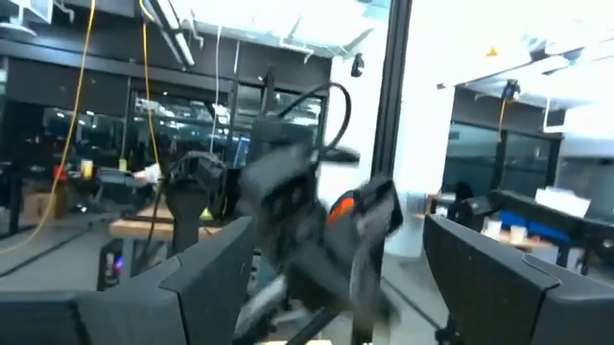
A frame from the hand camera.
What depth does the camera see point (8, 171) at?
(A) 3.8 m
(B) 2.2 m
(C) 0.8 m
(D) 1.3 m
(A) 3.8 m
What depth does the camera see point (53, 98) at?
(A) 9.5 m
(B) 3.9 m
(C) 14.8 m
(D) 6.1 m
(B) 3.9 m
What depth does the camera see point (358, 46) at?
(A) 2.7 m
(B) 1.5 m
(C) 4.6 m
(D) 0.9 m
(C) 4.6 m
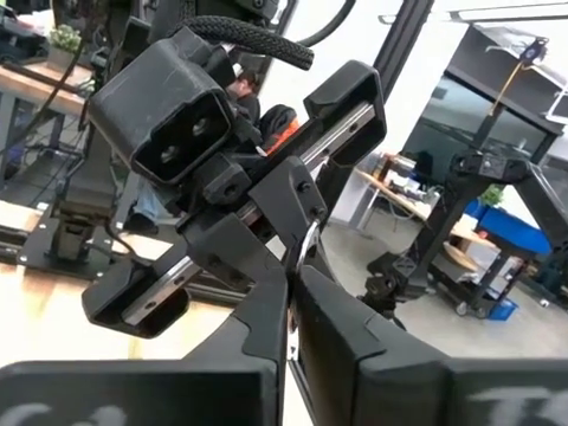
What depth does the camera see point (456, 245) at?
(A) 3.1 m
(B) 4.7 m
(B) 4.7 m
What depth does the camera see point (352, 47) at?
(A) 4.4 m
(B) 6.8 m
(A) 4.4 m
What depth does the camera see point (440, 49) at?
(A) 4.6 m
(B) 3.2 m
(A) 4.6 m
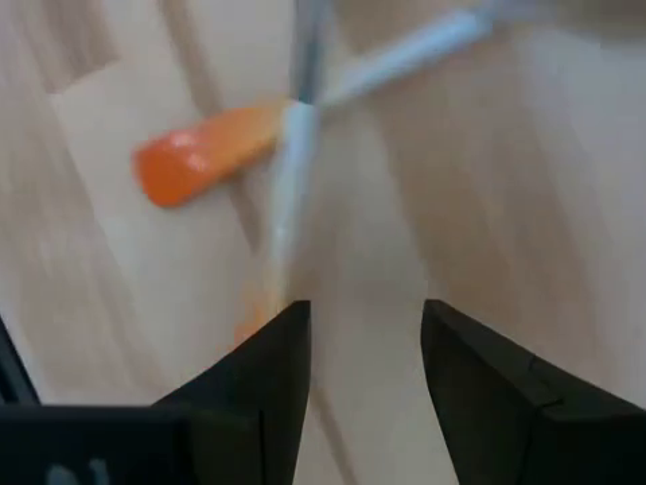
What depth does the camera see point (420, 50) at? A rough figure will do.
0.1 m
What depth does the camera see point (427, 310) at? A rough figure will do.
0.1 m
